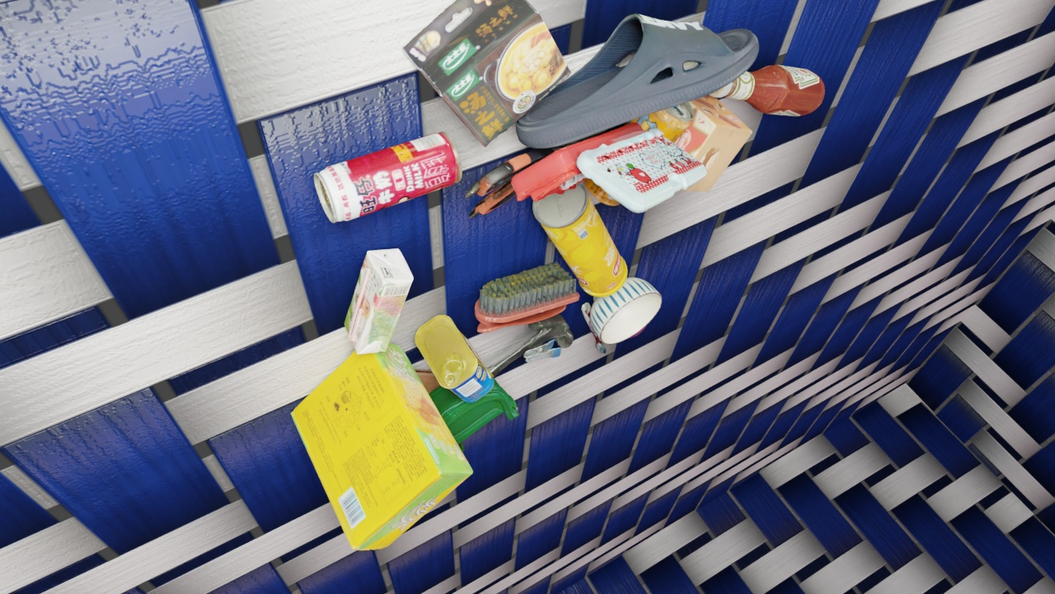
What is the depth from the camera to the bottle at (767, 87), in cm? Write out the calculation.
Edges: (711, 93), (821, 103)
Actual size across the line of sight ~ 13.9 cm
Apparent size = sqrt((821 - 711)**2 + (103 - 93)**2) = 110 px
Focal length ~ 760 px
Depth = focal length * actual size / apparent size = 760 * 13.9 / 110 = 96.0 cm
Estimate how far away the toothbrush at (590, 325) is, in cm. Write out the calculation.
Edges: (583, 303), (603, 354)
Actual size across the line of sight ~ 9.0 cm
Apparent size = sqrt((603 - 583)**2 + (354 - 303)**2) = 55 px
Depth = focal length * actual size / apparent size = 760 * 9.0 / 55 = 124.4 cm
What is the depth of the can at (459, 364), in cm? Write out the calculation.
Edges: (425, 323), (478, 399)
Actual size across the line of sight ~ 12.4 cm
Apparent size = sqrt((478 - 425)**2 + (399 - 323)**2) = 93 px
Depth = focal length * actual size / apparent size = 760 * 12.4 / 93 = 101.3 cm
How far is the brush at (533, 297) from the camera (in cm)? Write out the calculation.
Edges: (474, 313), (576, 283)
Actual size across the line of sight ~ 14.4 cm
Apparent size = sqrt((576 - 474)**2 + (313 - 283)**2) = 106 px
Depth = focal length * actual size / apparent size = 760 * 14.4 / 106 = 103.2 cm
